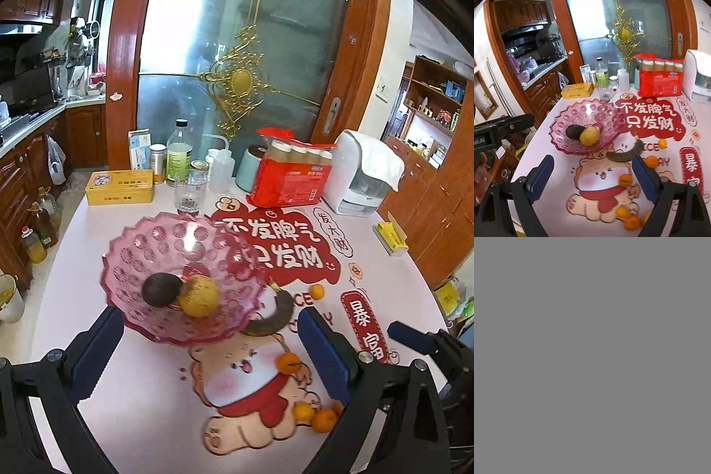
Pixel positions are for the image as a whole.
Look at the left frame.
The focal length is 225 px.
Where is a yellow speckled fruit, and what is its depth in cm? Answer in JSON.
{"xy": [200, 295], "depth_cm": 33.7}
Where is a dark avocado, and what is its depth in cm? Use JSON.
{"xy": [159, 289], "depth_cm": 34.1}
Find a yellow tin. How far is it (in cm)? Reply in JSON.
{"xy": [120, 187], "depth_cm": 53.1}
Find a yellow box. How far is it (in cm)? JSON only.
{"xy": [391, 237], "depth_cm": 59.2}
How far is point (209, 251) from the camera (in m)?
0.457
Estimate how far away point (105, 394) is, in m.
0.259
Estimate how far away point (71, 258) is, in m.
0.418
